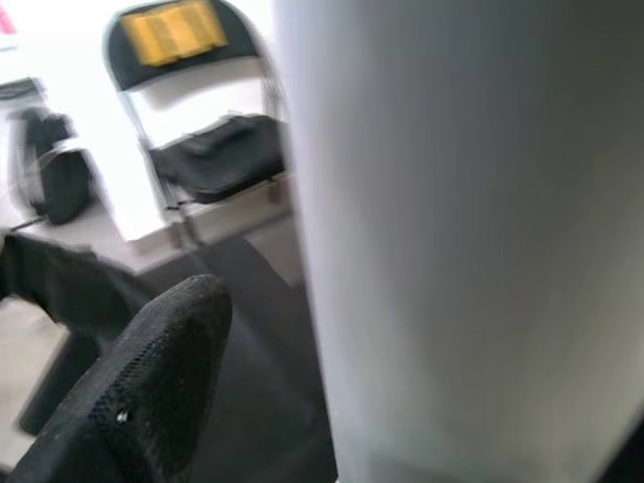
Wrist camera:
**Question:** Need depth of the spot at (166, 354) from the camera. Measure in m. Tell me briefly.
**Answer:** From where the picture was taken, the spot at (166, 354) is about 0.071m away.

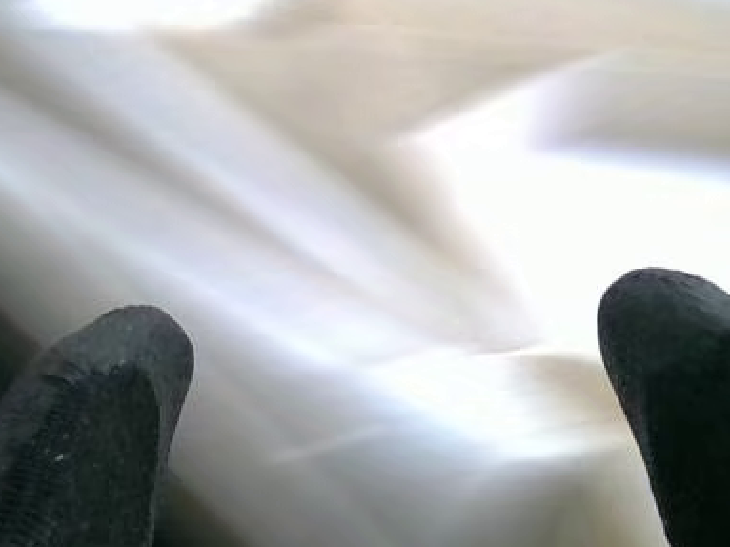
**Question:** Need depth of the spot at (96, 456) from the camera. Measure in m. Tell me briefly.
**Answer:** From where the picture was taken, the spot at (96, 456) is about 0.071m away.

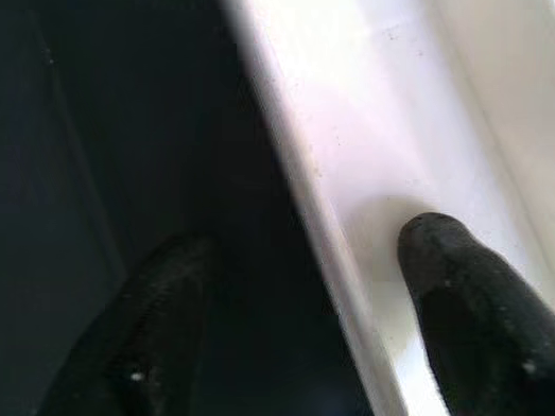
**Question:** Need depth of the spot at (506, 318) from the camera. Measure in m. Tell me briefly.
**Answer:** From where the picture was taken, the spot at (506, 318) is about 0.064m away.

